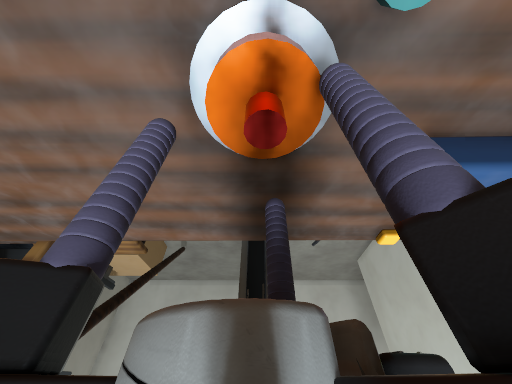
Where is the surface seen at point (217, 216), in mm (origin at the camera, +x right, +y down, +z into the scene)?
(-54, 34, 283)

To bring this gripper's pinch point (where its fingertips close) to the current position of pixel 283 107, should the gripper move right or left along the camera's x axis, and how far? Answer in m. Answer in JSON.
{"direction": "right", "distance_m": 0.019}

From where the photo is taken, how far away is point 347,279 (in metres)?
2.484

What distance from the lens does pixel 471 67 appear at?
0.148 meters

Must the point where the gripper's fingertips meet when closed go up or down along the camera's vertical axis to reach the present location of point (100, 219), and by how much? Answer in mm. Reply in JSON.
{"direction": "down", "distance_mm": 41}

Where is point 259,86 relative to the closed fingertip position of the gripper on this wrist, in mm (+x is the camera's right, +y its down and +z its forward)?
(2, -34, -12)

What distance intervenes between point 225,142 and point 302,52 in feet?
0.251

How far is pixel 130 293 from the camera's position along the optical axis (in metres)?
0.826

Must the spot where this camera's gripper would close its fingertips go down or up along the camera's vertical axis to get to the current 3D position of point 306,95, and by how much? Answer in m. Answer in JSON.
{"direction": "up", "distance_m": 0.030}

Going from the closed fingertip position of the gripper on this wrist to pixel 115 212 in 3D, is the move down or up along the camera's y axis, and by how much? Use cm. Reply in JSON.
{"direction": "down", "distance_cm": 3.9}

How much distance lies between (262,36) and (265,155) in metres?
0.077

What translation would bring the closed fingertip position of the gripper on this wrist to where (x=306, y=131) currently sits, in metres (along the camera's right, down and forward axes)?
(0.037, -0.012, 0.010)

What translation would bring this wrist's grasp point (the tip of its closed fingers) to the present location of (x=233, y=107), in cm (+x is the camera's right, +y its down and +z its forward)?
(-1.5, -2.5, -0.2)

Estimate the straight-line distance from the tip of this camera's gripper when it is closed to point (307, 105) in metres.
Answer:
0.043

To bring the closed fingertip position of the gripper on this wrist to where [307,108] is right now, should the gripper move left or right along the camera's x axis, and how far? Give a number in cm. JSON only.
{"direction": "right", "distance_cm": 3.5}

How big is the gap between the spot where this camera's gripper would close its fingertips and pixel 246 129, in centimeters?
2.0

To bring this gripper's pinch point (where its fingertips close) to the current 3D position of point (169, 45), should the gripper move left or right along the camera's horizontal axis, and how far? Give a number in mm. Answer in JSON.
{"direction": "left", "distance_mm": 60}

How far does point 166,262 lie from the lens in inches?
51.46

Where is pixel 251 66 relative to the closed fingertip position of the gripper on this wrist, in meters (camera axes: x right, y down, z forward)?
(-0.002, -0.042, -0.020)

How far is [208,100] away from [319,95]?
72mm
